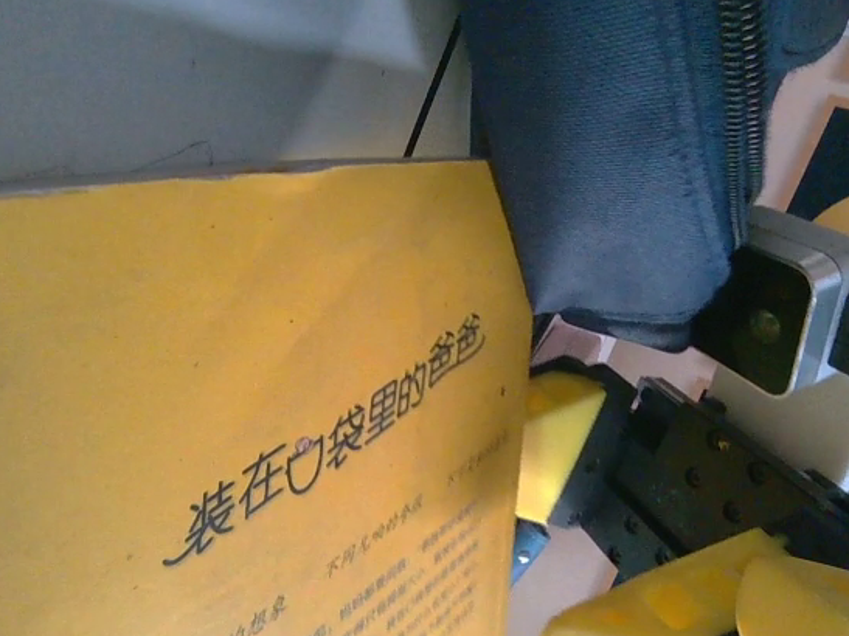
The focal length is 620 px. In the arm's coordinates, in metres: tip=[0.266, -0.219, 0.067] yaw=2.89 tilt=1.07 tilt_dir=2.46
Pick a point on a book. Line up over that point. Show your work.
Book: pixel (241, 452)
Going straight down, the gripper lands at: (294, 503)
Error right in the picture ≈ -0.003 m
Error up in the picture ≈ 0.016 m
Picture right, in the arm's axes = (cos(yaw), sin(yaw)) = (cos(2.89), sin(2.89)) = (-0.969, 0.249)
Picture up, in the arm's axes = (-sin(yaw), cos(yaw)) = (-0.249, -0.969)
Move = error right × picture right + error up × picture up = -0.003 × (-0.969, 0.249) + 0.016 × (-0.249, -0.969) = (-0.001, -0.016) m
New position = tip + move = (0.266, -0.219) + (-0.001, -0.016) = (0.265, -0.235) m
Distance to move = √((-0.001)² + (-0.016)²) = 0.016 m
Lined up already (within 0.02 m)? 0.016 < 0.02, so yes
